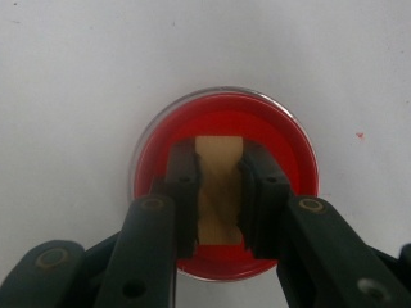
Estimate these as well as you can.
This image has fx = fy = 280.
Of the surface at (284, 169) and the small wooden block located at (217, 186), the one farther from the camera is the surface at (284, 169).
In camera coordinates, the surface at (94, 126) has a depth of 4.5 inches.
The surface at (15, 63) sits 4.2 inches from the camera.
Between the surface at (140, 163) and the surface at (344, 135), the object deeper in the scene is the surface at (344, 135).
